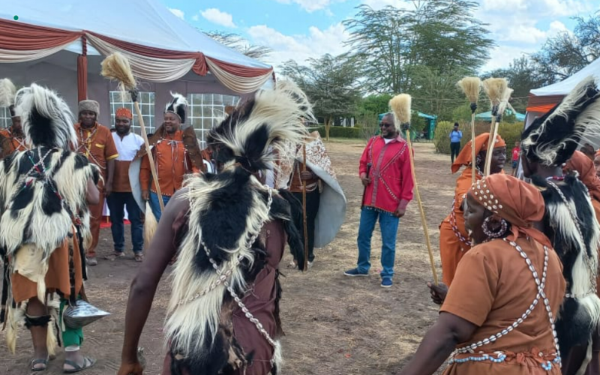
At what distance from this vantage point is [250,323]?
67.5 inches

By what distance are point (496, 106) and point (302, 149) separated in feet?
8.40

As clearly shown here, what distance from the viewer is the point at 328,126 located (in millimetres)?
40938

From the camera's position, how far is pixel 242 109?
185 cm

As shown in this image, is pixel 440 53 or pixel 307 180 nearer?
pixel 307 180

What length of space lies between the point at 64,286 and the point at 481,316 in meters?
2.86

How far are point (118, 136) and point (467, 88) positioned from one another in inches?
197

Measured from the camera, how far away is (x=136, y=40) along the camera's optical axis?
23.6 ft

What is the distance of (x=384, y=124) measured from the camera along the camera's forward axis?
225 inches

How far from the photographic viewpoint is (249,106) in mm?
1847

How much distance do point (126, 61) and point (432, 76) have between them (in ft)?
130

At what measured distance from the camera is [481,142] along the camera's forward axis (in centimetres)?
388

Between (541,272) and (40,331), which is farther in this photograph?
(40,331)

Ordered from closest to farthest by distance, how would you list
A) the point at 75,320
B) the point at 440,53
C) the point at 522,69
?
the point at 75,320 < the point at 522,69 < the point at 440,53

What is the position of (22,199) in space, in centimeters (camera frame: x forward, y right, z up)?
(336, -186, -8)

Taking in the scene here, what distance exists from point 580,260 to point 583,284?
0.15 m

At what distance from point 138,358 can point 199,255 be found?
519 millimetres

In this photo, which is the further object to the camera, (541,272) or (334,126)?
(334,126)

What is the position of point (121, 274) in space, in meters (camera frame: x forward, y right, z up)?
(6.12, -2.18, -1.06)

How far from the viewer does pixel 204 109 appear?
10609 mm

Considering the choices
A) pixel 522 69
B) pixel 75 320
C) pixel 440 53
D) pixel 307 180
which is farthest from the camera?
pixel 440 53

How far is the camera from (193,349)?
63.2 inches

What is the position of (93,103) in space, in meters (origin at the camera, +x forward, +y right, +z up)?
(6.31, -2.60, 1.05)
